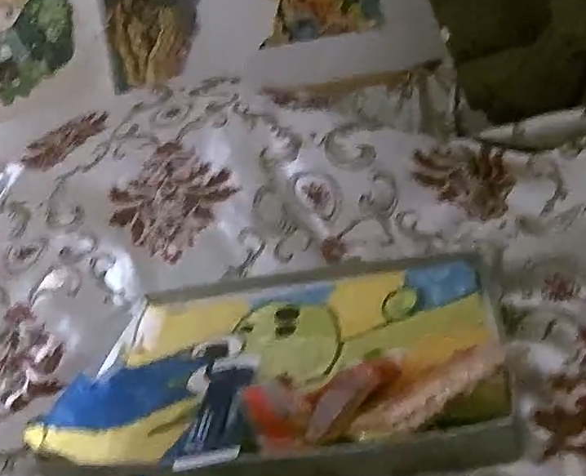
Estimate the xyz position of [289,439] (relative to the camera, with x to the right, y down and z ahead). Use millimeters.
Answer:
(-4, 139, 403)

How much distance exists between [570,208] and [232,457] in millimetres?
359

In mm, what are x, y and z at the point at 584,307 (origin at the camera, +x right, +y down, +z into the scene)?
(233, 50, 443)

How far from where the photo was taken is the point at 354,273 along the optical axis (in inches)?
23.42

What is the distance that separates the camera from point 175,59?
116.3 cm

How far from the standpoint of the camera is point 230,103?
85.2 cm

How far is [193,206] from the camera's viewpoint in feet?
2.381

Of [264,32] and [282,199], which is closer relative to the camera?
[282,199]

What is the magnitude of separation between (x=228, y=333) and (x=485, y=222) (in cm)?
30.9

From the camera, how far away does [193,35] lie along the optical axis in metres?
1.150

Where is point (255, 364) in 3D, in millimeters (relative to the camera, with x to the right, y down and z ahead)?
(-33, 111, 526)

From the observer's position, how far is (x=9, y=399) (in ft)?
1.837

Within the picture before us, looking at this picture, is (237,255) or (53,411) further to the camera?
(237,255)

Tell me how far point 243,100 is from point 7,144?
2.168 feet

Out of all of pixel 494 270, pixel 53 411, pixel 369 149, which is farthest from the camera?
pixel 369 149

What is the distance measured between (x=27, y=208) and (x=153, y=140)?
204 mm

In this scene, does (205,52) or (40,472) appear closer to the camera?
(40,472)

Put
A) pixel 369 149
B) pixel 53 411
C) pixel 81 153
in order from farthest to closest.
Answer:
pixel 81 153 > pixel 369 149 > pixel 53 411

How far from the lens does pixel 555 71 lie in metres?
0.682

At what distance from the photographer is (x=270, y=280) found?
0.616 metres

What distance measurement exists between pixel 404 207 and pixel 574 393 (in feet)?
1.184

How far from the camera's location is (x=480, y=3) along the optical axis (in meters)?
0.772

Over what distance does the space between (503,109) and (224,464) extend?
0.631 metres
